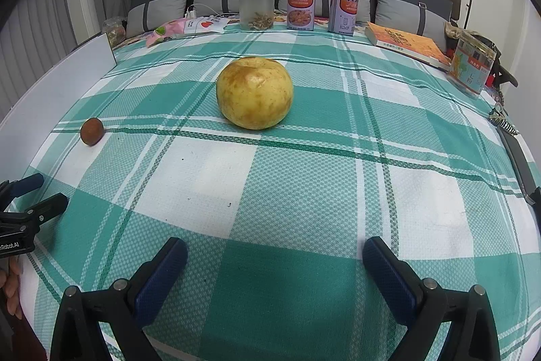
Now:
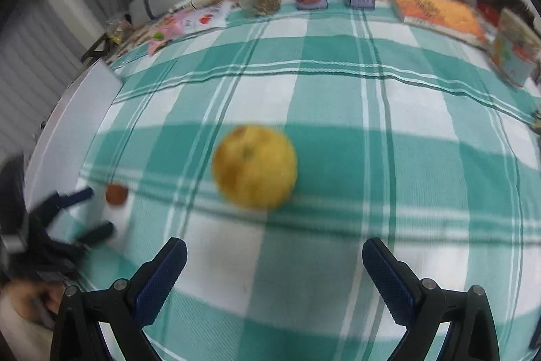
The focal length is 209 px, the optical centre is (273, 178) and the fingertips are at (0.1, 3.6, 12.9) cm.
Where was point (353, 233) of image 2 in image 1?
[347, 153]
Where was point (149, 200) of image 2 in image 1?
[129, 133]
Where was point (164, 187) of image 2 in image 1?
[149, 123]
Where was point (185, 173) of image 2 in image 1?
[174, 112]
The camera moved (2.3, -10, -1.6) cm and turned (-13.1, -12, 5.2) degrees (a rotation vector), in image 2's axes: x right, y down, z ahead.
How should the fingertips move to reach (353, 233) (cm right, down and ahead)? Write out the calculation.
In image 1: (347, 153)
Lens distortion: small
With the camera's turn undone = (347, 153) rotated by (13.1, 12, -5.2) degrees = (403, 86)
Shift in y = 86 - 233 = -147 px
Pixels from centre = 86 - 178 = -92 px
Depth = (focal length × move down - pixels from centre × move ahead) / shift = (209 × (-10) - (-92) × (-1.6)) / (-147) = (-2090 - 147.2) / (-147) = -2237.2 / (-147) = 15.2 cm
Right of the camera ≈ 6.3 cm
Down from the camera ≈ 4.3 cm
Offset = (right, down, depth) - fingertips = (6.3, 4.3, 15.2) - (0.1, 3.6, 12.9) = (6.2, 0.7, 2.3) cm
Would the fingertips close on that exact spot? no
